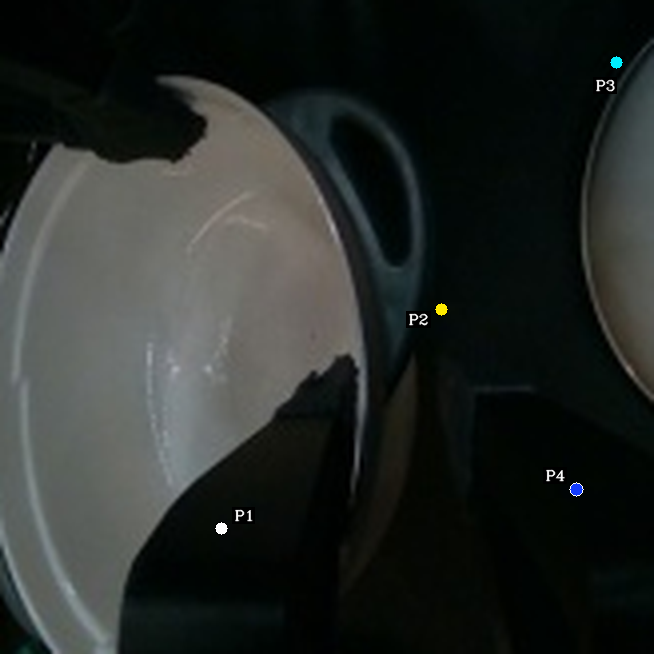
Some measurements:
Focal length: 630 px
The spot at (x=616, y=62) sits 8.5 in from the camera.
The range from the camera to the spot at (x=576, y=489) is 3.2 in.
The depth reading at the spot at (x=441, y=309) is 9.5 in.
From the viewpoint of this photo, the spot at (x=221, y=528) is 3.2 in away.
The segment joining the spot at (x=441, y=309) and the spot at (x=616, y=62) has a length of 3.7 in.
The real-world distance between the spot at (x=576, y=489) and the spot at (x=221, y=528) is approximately 1.8 in.
